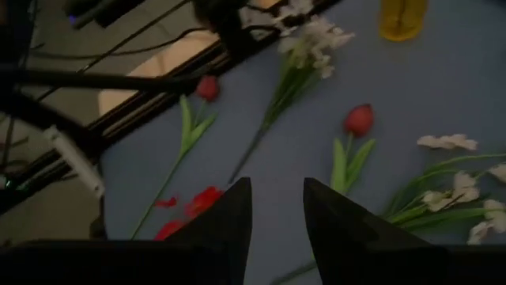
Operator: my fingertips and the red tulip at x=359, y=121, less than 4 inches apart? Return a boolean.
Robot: False
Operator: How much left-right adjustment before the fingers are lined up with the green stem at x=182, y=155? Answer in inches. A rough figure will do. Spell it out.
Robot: Five inches left
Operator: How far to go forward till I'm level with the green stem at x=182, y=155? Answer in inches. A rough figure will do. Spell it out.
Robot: Twelve inches
